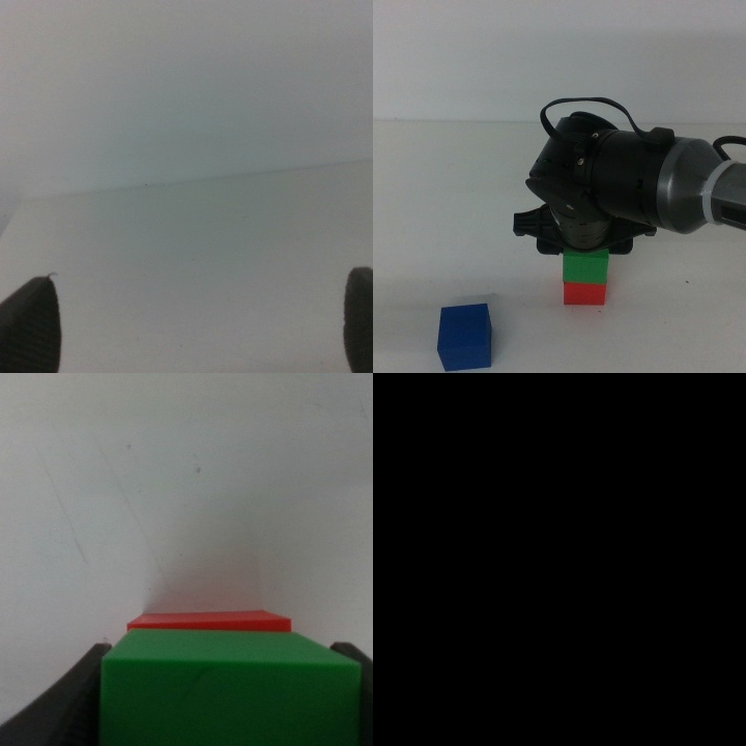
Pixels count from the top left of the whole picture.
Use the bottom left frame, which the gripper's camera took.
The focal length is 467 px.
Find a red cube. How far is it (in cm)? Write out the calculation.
Position in the image: (210, 622)
Opposite edges: (131, 621), (291, 621)
Apparent size = 291 − 131 = 160 px
Real size ≈ 5.9 cm
Depth = focal length × real size ÷ apparent size = 467 × 5.9 ÷ 160 = 17.2 cm
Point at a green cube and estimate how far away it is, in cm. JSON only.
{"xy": [230, 690], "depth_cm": 8.5}
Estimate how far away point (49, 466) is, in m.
0.176
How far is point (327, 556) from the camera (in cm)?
18.0
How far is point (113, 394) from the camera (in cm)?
18.0
